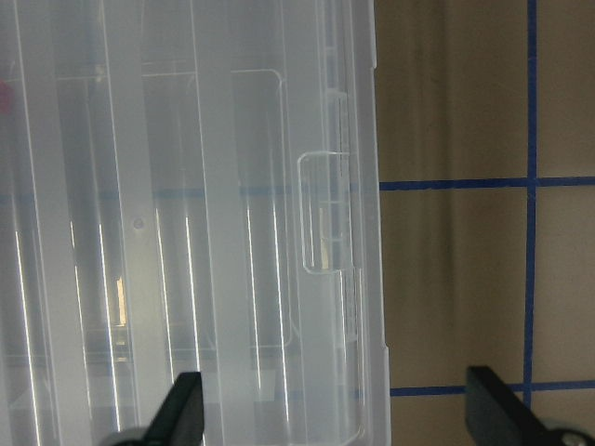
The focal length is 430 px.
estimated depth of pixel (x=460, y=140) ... 47.1 cm.
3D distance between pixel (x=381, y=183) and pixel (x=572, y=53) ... 24.8 cm.
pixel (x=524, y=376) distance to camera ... 49.9 cm.
